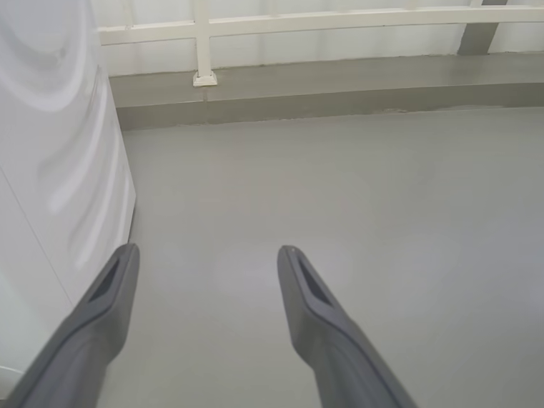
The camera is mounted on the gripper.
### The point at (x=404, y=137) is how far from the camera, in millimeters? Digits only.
990

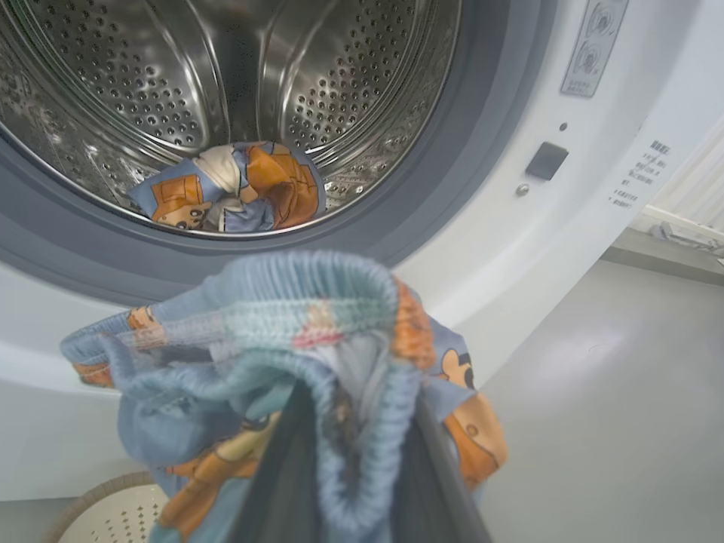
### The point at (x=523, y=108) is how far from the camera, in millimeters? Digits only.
214

